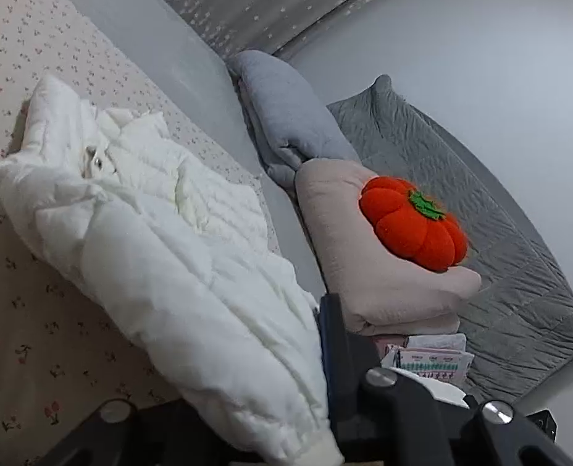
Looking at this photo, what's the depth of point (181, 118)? Roughly 75.3 cm from the viewpoint.
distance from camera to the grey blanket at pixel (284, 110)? Its depth is about 122.6 cm.
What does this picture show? It shows a gripper's view of a puffy white item on printed bedding, with soft grey and pink items and a pumpkin-shaped plush nearby.
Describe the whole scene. A puffy white garment or cover is spread over a pale, red-printed sheet and reaches down to the dark gripper at the bottom. Beyond it are a soft grey-blue item, a pale pink folded item with a red-orange pumpkin-shaped plush on top, and some packets underneath. A grey quilted surface stands on the right against a plain wall.
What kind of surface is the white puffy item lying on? It is lying on a pale sheet with a small red print, which looks like bedding.
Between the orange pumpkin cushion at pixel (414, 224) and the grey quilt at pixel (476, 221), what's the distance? Best guess: 53.9 cm.
